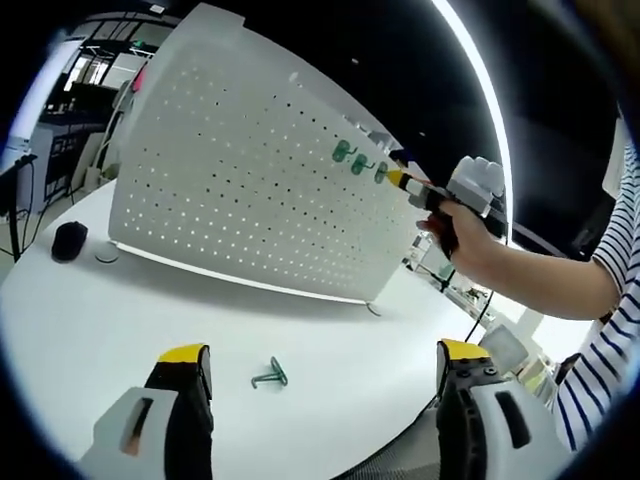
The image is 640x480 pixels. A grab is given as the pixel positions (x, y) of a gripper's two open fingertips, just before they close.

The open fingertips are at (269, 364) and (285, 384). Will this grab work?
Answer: No

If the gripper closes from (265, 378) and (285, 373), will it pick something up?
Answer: Yes

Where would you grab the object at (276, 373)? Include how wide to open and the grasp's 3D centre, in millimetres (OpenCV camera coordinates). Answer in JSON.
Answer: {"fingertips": [[264, 370], [289, 377]], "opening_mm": 36, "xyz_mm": [-59, 170, 241]}

